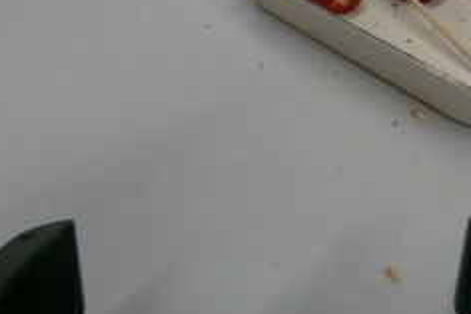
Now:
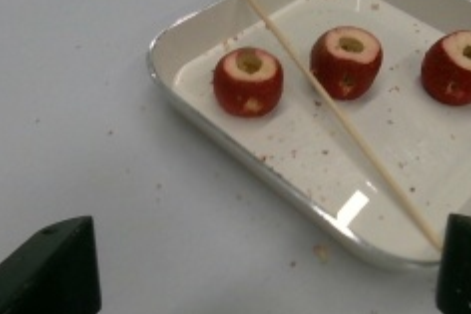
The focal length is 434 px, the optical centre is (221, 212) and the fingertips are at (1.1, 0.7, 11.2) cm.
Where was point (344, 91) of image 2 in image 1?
out of view
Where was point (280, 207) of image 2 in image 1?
[374, 81]
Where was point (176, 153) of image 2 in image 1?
[271, 41]
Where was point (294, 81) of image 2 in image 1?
out of view
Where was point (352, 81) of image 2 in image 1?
out of view
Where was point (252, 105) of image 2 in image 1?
out of view
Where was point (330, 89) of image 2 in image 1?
out of view
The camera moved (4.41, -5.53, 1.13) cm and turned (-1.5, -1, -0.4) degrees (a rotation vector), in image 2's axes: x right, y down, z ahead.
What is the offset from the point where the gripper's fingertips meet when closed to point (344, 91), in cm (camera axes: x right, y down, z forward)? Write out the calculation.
Same point in image 1: out of view, so can't triangulate
Estimated depth ≈ 18.2 cm
Right of the camera = (x − centre x) × depth ÷ focal length = (344 − 221) × 18.2 ÷ 434 = 5.2 cm
Down from the camera = (y − centre y) × depth ÷ focal length = (91 − 212) × 18.2 ÷ 434 = -5.1 cm
Offset = (right, down, depth) − fingertips = (5.2, -5.1, 18.2) − (1.1, 0.7, 11.2) = (4.1, -5.8, 7.0) cm
Between the fingers? no
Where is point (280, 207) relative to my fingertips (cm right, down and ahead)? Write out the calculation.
Same point in image 1: (374, 81)
Lens distortion: small
Corrected for the turn = (374, 81) rotated by (1.5, 1, 0.4) degrees = (385, 69)
Disparity in y = 69 − 207 = -138 px
Pixels from centre = 69 − 212 = -143 px
Depth = (focal length × move down − pixels from centre × move ahead) ÷ disparity = (434 × (-5.53) − (-143) × 1.13) ÷ (-138) = (-2400.02 − (-161.59)) ÷ (-138) = -2238.43 ÷ (-138) = 16.2 cm
Right of the camera = (x − centre x) × depth ÷ focal length = (280 − 221) × 16.2 ÷ 434 = 2.2 cm
Down from the camera = (y − centre y) × depth ÷ focal length = (207 − 212) × 16.2 ÷ 434 = -0.2 cm
Offset = (right, down, depth) − fingertips = (2.2, -0.2, 16.2) − (1.1, 0.7, 11.2) = (1.1, -0.9, 5.0) cm
Between the fingers? no
